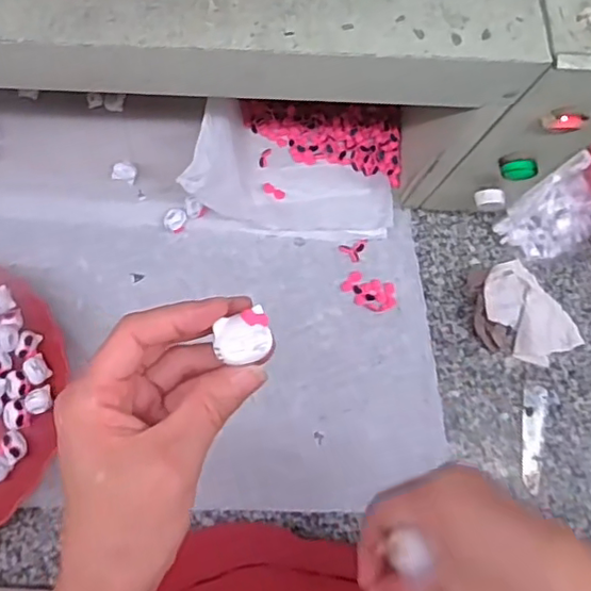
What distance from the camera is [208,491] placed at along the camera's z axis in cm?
59.5

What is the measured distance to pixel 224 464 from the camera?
1.976 feet

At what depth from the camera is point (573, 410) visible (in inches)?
25.85

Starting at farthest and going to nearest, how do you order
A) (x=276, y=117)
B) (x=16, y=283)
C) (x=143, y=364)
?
1. (x=276, y=117)
2. (x=16, y=283)
3. (x=143, y=364)

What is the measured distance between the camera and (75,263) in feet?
2.013

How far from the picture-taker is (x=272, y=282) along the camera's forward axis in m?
0.636

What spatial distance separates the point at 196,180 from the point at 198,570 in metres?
0.307

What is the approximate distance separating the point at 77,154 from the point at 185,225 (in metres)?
0.143

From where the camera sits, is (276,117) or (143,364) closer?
(143,364)

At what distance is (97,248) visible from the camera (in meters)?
0.619

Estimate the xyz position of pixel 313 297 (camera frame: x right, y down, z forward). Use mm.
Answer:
(13, -4, 641)

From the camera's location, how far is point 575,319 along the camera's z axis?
2.225ft

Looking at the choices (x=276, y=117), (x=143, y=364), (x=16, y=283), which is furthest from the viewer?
(x=276, y=117)

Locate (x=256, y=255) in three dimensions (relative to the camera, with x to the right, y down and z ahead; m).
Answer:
(-0.045, -0.046, 0.640)

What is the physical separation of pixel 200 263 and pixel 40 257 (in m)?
0.170

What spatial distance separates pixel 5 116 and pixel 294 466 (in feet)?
1.536

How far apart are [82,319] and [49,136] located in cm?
20.3

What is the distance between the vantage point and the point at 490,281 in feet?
2.114

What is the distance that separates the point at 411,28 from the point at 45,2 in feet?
0.819

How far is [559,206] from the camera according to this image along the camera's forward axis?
66.1cm

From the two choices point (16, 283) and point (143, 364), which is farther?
point (16, 283)

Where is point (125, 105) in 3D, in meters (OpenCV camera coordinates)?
(-0.193, -0.213, 0.630)
